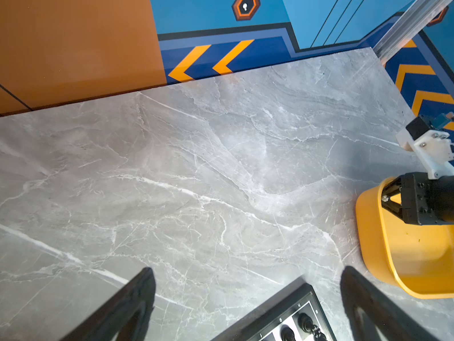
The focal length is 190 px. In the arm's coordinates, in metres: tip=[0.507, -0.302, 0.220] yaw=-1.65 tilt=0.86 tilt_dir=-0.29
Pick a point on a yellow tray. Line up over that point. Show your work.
Yellow tray: pixel (431, 260)
Going straight down, the gripper lands at: (213, 258)
Offset right in the image ≈ 0.406 m
Offset up in the image ≈ -0.010 m
Image right, in the arm's axes = (cos(yaw), sin(yaw)) = (cos(-1.65), sin(-1.65)) = (-0.079, -0.997)
Image up, in the arm's axes = (-sin(yaw), cos(yaw)) = (0.997, -0.079)
Move = offset right · image right + offset up · image up = 0.406 · (-0.079, -0.997) + (-0.010) · (0.997, -0.079) = (-0.042, -0.404) m
New position = tip + move = (0.507, -0.302) + (-0.042, -0.404) = (0.465, -0.706) m
Length of the move = √((-0.042)² + (-0.404)²) = 0.406 m
Lined up to begin with (within 0.02 m)? 0.406 ≥ 0.02, so no
